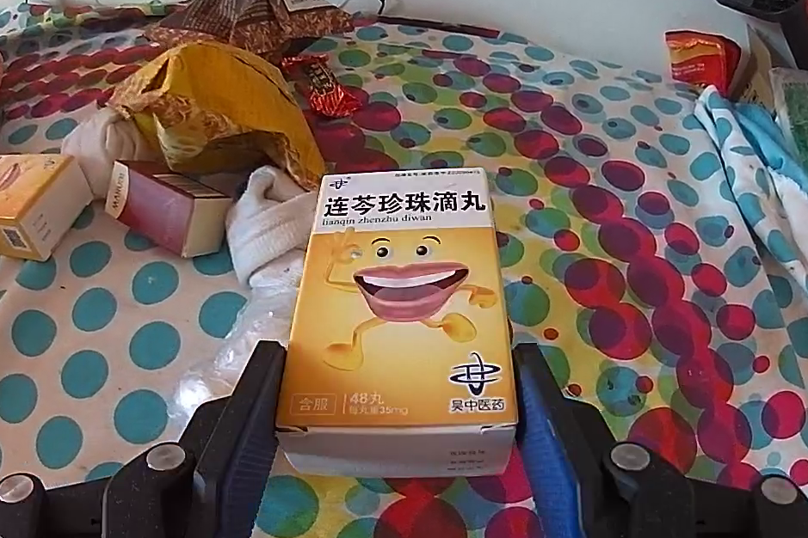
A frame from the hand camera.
1. how far away is the yellow pill box seen at (397,382) from the camera in this shot
104 millimetres
2. narrower than 33 millimetres, the yellow pill box seen at (397,382)? Reply YES or NO.
NO
